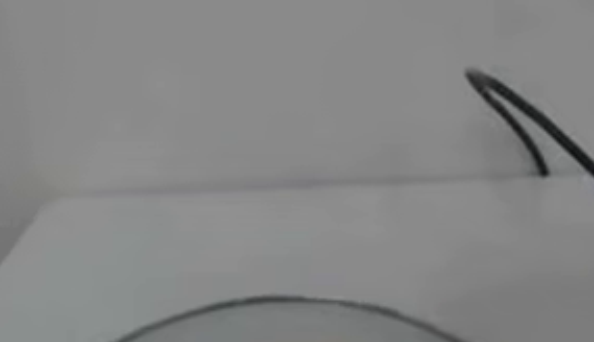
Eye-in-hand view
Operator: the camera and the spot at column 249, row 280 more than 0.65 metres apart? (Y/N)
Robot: N
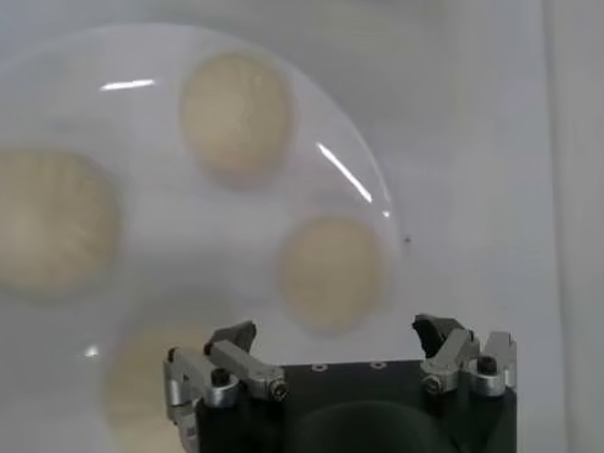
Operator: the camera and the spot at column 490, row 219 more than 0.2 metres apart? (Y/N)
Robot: Y
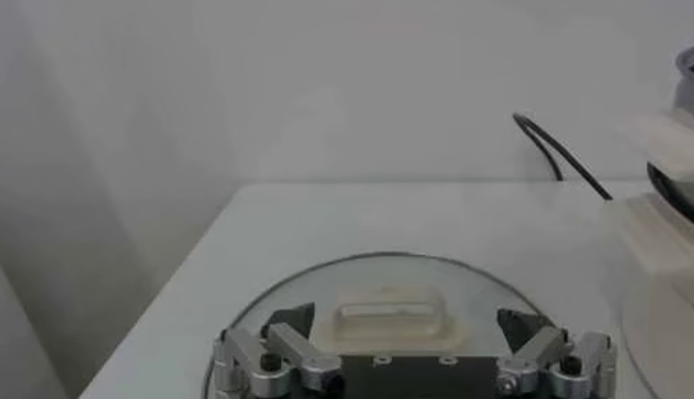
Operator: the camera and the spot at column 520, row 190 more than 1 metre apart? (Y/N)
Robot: N
